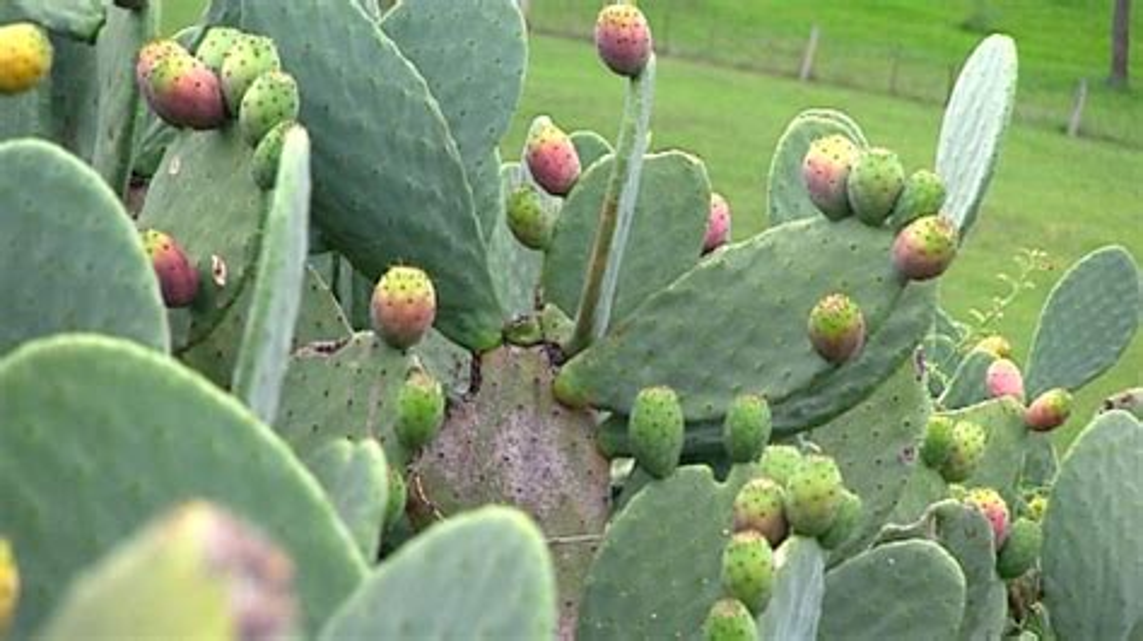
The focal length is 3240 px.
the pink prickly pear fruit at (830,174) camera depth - 2.78m
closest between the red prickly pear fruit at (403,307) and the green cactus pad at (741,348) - The red prickly pear fruit
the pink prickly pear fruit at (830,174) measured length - 0.07m
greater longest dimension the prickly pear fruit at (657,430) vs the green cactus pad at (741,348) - The green cactus pad
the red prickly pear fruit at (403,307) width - 0.05m
